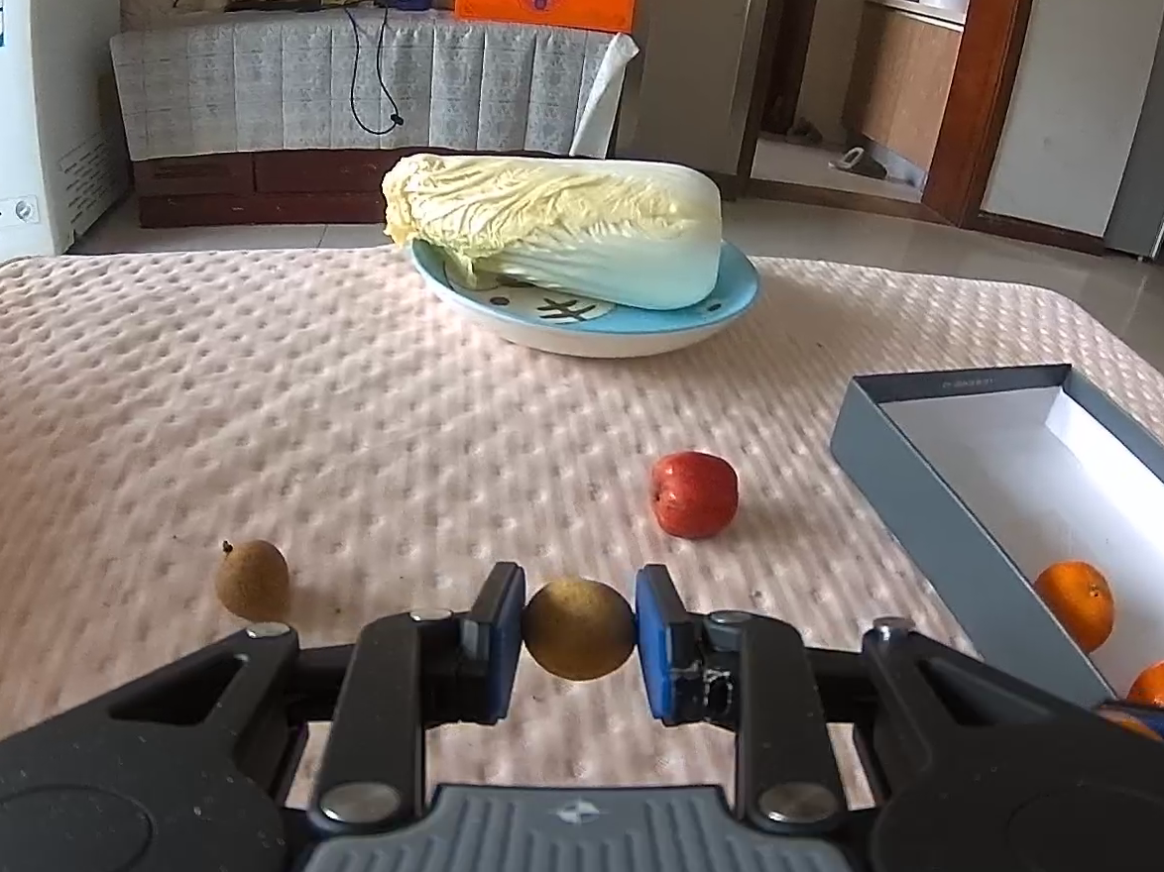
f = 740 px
From the camera's view, is the claim 'the red fruit near 690,488 is not right of the small brown fruit near 255,582' mistaken?
A. no B. yes
Answer: B. yes
To group a napkin with the small brown fruit near 255,582, which side of the photo, right or left, should it be placed on?
A. right B. left
Answer: B. left
